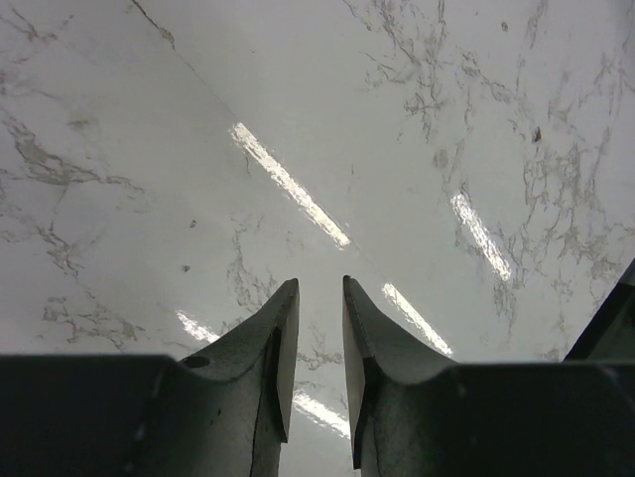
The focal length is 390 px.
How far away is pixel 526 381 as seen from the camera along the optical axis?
0.107 feet

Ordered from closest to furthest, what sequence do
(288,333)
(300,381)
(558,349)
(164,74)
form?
(288,333) < (164,74) < (300,381) < (558,349)

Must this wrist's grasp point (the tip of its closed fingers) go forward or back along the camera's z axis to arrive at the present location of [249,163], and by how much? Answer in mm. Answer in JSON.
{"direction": "forward", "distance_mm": 46}

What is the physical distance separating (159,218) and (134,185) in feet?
0.060

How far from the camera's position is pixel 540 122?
0.954 feet

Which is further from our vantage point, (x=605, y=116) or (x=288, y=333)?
(x=605, y=116)

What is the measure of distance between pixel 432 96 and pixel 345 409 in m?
0.213

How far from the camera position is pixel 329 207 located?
0.731 feet

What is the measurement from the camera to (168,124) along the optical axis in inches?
6.85

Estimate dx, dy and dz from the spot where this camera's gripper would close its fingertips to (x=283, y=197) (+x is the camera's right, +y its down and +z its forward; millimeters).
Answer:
(-20, -41, 59)

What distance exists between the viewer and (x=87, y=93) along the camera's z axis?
15.7cm

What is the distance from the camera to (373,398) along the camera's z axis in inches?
2.97

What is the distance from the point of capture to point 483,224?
28.8 centimetres

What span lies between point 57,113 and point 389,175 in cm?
16.9

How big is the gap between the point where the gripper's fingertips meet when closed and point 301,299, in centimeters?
8.2

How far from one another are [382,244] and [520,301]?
0.166 meters

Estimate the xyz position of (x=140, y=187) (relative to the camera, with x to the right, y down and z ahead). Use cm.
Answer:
(-8.3, -2.4, 17.5)

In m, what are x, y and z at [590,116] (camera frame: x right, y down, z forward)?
(0.222, -0.102, 0.319)

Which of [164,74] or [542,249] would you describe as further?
[542,249]

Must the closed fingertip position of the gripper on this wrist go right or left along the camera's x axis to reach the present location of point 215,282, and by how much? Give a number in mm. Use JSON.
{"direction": "left", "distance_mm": 54}

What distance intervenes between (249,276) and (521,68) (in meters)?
0.233

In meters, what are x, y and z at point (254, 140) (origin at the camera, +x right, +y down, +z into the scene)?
(-0.034, -0.049, 0.194)

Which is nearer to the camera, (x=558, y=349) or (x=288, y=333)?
(x=288, y=333)

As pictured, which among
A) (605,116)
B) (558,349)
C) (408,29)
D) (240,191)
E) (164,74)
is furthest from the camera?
(558,349)

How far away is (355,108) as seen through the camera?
0.708ft

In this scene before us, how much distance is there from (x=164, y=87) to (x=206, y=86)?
0.019m

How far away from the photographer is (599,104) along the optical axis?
12.63 inches
